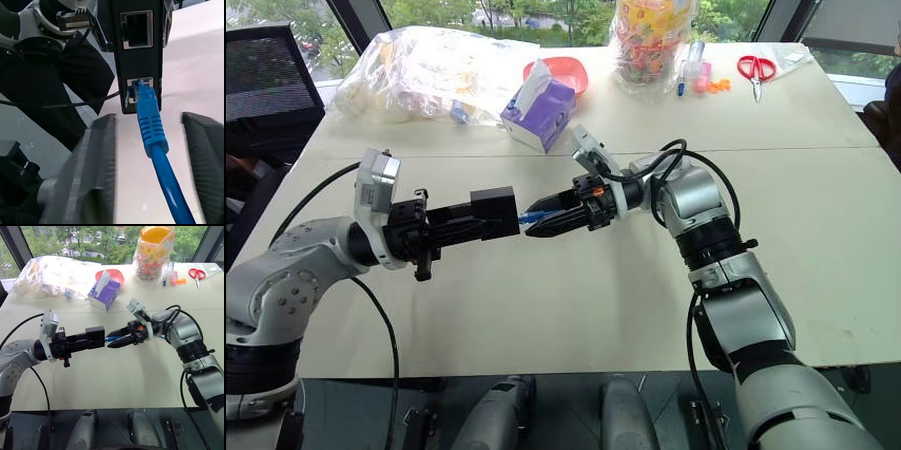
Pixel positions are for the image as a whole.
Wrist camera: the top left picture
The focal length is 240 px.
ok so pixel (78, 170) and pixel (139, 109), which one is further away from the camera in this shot pixel (139, 109)
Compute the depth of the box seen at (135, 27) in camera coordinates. approximately 0.103 m
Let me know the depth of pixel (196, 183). approximately 0.079 m
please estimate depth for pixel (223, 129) approximately 0.077 m
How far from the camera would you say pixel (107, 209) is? approximately 0.067 m
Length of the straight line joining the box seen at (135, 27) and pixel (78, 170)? approximately 0.068 m
